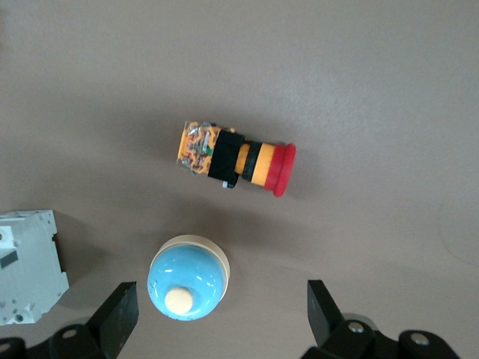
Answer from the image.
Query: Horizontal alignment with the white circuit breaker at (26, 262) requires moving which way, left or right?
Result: left
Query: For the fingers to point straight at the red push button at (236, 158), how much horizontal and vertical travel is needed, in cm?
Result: 0.8 centimeters right; 7.0 centimeters up
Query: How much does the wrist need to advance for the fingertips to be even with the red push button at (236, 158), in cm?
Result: 3.6 centimeters
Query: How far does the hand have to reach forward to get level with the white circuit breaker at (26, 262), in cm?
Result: 4.3 centimeters
